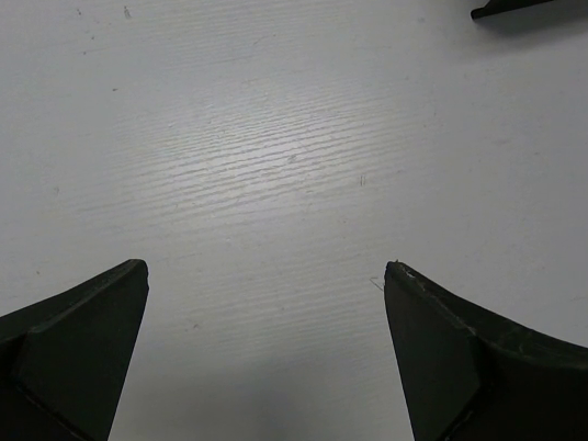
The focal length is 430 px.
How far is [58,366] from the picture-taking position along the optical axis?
3.49 inches

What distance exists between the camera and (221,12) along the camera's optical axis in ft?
0.947

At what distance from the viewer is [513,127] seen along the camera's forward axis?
0.992ft

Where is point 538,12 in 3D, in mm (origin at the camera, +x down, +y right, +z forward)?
(-149, 174, 311)

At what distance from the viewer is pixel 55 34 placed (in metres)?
0.276

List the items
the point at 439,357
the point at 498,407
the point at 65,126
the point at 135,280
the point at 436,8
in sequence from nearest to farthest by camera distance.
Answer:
the point at 498,407
the point at 439,357
the point at 135,280
the point at 65,126
the point at 436,8

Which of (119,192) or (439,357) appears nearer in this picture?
(439,357)

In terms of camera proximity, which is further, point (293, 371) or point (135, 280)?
point (293, 371)

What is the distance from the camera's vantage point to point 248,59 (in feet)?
0.944

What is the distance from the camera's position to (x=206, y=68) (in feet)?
0.934

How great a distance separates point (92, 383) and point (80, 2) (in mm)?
271

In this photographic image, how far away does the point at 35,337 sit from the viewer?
8.0 cm

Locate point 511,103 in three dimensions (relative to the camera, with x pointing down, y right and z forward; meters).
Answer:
(-0.082, 0.152, 0.304)

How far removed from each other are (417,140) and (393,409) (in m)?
0.178

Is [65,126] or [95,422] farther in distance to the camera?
[65,126]

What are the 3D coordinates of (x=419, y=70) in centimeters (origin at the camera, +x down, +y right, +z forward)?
(-10.3, 8.7, 29.9)

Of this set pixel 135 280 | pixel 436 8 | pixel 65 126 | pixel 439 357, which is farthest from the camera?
pixel 436 8

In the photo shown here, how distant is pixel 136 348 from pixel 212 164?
12.6 centimetres

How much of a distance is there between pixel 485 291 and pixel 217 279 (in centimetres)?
17.8

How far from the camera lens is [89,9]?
0.280 m

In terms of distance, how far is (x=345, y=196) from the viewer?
0.941ft

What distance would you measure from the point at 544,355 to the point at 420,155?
0.238 metres

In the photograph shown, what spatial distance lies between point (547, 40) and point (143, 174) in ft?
0.976
